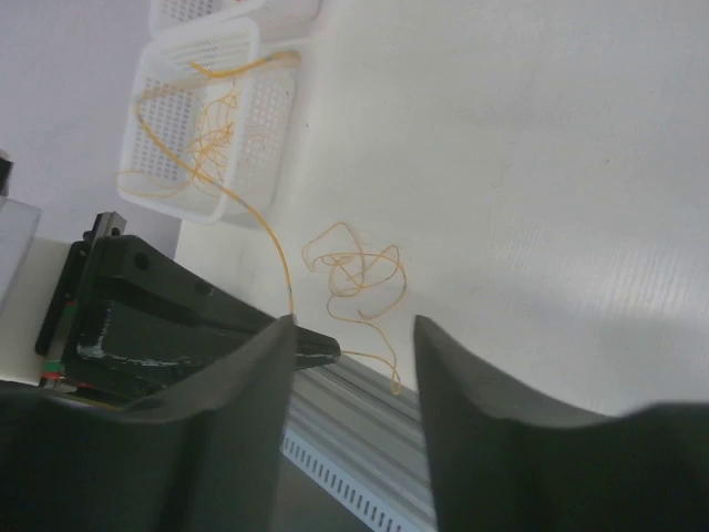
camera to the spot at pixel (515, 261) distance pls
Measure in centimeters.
About 40 centimeters from the camera.
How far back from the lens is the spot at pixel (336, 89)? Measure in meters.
About 0.57 meters from the camera.
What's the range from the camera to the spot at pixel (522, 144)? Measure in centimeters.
That's 40 centimeters.
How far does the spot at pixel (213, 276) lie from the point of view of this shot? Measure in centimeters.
I'd say 73 centimeters.
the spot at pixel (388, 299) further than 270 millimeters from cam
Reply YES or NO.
YES
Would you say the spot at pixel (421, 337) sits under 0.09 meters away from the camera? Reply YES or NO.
NO
